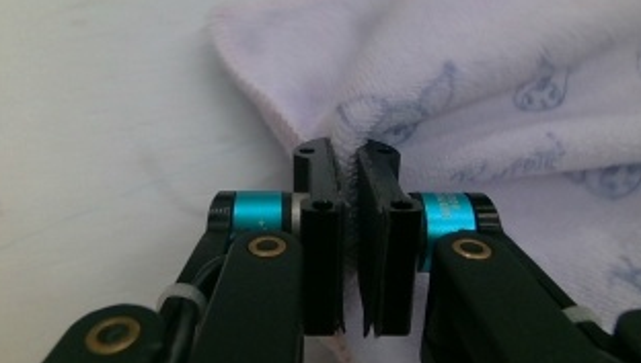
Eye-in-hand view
viewer distance to the spot at pixel (403, 212) (cm)	7.9
the spot at pixel (268, 17) camera range (cm)	15.2
3D distance between the spot at pixel (40, 212) and the spot at pixel (631, 163) (cm)	15.7
the spot at pixel (631, 163) distance from lens (cm)	11.9
viewer distance to the spot at pixel (227, 46) (cm)	14.2
the spot at pixel (506, 50) camera range (cm)	12.2
range the spot at pixel (91, 23) to the spot at pixel (227, 46) (cm)	5.1
the spot at pixel (268, 17) / the spot at pixel (506, 50) distance (cm)	7.9
